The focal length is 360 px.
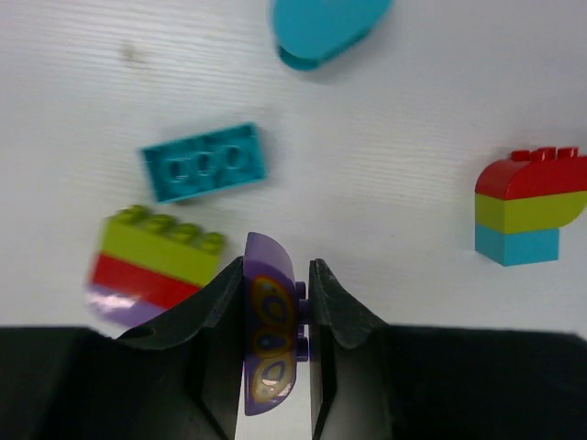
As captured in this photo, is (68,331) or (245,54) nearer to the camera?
(68,331)

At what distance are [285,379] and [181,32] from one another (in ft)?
0.603

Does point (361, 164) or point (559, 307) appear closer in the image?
point (361, 164)

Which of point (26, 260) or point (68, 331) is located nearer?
point (68, 331)

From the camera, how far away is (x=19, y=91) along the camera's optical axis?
19.9 cm

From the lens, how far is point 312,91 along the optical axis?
0.669ft

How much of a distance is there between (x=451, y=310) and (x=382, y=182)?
99 mm

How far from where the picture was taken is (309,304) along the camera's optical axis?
4.94 inches

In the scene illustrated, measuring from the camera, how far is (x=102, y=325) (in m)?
0.232

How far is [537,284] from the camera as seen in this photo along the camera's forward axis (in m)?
0.234

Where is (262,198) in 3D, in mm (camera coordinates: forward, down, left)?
(216, -16, 16)

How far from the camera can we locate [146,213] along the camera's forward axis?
0.208 m

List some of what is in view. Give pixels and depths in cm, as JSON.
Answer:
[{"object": "rounded teal brick", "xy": [321, 27], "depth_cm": 16.9}, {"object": "purple lego", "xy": [269, 344], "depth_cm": 12.5}, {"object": "flat teal brick", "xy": [204, 161], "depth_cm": 19.2}]

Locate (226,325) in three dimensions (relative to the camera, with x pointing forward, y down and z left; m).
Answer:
(0.090, 0.025, 0.016)

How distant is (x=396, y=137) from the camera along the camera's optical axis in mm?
211

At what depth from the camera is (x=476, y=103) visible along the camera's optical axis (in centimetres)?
20.8

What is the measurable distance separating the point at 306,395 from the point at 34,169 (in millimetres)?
225

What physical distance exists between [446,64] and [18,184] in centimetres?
25.9
